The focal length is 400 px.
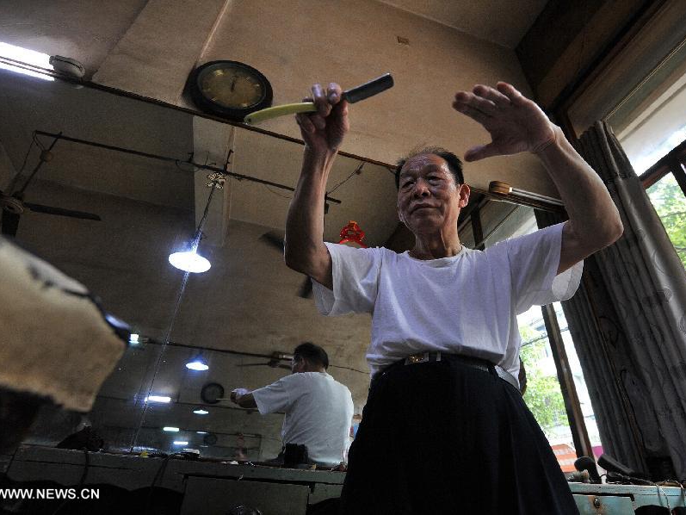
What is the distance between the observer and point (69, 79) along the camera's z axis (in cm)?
195

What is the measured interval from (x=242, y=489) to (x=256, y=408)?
0.87 meters

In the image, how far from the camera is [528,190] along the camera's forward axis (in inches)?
107

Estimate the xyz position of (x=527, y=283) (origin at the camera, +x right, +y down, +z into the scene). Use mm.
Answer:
(427, 61, 908)

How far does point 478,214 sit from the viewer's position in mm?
2847

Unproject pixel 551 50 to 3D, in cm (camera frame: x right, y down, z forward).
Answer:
(163, -161, 305)

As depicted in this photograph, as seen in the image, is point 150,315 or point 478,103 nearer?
point 478,103

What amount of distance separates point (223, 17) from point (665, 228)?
2.85m

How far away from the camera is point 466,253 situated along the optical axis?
1006 mm

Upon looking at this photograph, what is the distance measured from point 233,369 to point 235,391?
11cm

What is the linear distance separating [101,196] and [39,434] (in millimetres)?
2094

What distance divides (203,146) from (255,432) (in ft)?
5.07

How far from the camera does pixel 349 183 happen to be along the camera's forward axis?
2.50m

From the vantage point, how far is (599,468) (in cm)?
239

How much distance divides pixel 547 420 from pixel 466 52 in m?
2.80

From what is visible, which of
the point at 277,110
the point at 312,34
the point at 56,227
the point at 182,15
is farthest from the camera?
the point at 312,34

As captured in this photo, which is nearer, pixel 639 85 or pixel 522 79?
pixel 639 85

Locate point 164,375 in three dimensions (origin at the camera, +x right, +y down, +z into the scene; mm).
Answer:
(-893, 596, 2034)

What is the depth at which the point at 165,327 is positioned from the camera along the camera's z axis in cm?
208

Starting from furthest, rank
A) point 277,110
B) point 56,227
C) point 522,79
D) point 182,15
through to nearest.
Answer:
point 522,79 > point 182,15 > point 56,227 > point 277,110

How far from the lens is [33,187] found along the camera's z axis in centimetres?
192

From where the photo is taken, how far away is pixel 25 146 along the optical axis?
6.22 ft

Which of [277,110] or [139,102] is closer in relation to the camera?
[277,110]
